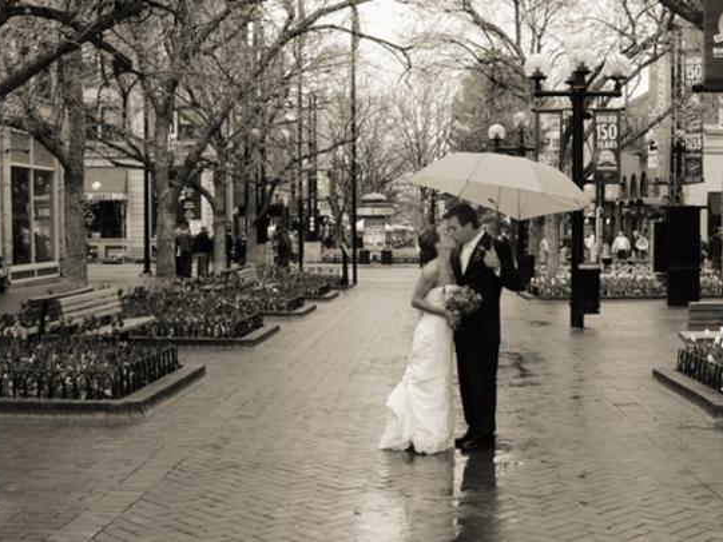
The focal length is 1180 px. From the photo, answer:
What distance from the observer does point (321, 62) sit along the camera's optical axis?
23.3 meters

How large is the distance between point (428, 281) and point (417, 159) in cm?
5932

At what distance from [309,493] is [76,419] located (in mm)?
3345

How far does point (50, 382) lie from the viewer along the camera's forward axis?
1030cm

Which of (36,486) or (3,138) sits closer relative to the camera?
(36,486)

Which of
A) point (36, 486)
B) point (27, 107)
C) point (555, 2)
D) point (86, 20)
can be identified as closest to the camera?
point (36, 486)

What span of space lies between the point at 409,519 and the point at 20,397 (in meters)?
4.94

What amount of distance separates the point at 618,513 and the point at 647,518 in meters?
0.19

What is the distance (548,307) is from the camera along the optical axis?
24.0 m

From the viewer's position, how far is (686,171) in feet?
119

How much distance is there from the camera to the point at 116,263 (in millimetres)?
53973

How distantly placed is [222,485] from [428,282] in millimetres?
2172

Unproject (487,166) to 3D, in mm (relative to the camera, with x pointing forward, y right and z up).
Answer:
(9008, 964, 805)

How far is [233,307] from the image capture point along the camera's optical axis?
1731 centimetres

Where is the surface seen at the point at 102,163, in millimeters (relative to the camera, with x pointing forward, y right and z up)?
(57642, -12693, 5267)

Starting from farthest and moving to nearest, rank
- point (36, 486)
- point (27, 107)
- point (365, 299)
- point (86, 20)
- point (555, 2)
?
point (555, 2) → point (365, 299) → point (27, 107) → point (86, 20) → point (36, 486)

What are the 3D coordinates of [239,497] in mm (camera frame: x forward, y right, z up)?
(7249, -749, -1396)

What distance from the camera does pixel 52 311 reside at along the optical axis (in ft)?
41.4

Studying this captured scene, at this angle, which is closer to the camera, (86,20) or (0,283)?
(86,20)

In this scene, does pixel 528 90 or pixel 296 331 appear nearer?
pixel 296 331

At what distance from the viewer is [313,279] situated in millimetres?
28605

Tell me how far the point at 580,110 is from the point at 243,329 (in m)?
7.43

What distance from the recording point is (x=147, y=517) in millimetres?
6757
